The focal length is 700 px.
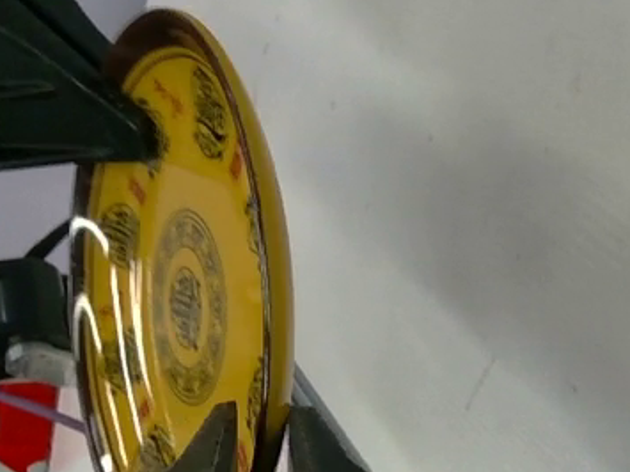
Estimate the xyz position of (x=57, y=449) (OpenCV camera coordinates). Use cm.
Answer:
(-36.6, 30.3, 94.6)

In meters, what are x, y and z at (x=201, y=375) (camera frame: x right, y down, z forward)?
(-0.030, 0.037, 0.182)

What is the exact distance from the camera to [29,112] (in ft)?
0.722

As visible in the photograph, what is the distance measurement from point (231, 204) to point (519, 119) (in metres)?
0.155

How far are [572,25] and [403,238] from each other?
0.117 m

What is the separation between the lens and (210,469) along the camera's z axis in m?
0.098

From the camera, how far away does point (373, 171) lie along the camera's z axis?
0.360m

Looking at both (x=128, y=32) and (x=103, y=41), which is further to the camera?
(x=103, y=41)

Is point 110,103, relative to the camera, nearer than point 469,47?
Yes

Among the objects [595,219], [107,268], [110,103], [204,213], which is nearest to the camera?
[204,213]

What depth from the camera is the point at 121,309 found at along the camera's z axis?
0.731 ft

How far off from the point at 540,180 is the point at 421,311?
0.084 m

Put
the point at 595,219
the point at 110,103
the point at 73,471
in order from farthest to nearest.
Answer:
the point at 73,471, the point at 595,219, the point at 110,103

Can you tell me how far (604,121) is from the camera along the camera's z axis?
0.251m

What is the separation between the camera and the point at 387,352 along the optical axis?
34.5 cm

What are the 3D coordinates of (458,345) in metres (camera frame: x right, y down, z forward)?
(0.062, 0.048, 0.303)

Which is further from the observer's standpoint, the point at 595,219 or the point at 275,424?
the point at 595,219

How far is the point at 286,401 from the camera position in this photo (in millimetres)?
134

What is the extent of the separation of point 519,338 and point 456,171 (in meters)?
0.078

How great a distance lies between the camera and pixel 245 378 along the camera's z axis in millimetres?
159

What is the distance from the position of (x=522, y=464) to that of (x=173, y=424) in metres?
0.147

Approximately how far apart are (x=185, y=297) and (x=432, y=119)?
0.174 meters

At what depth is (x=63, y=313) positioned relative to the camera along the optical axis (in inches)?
18.89
